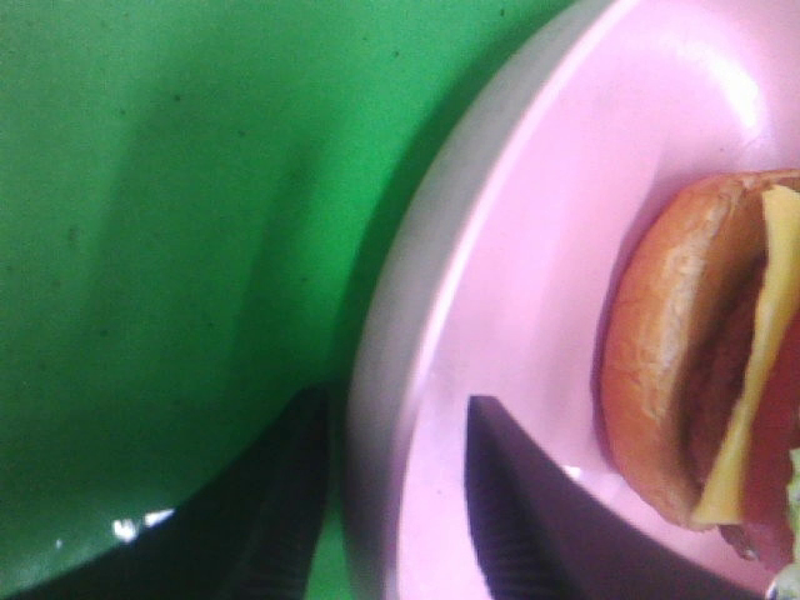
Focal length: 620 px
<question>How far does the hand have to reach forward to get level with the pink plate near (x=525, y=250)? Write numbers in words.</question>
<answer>three centimetres</answer>
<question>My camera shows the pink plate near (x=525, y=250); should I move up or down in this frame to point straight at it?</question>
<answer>up</answer>
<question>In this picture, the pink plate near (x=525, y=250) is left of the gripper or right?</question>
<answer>right</answer>
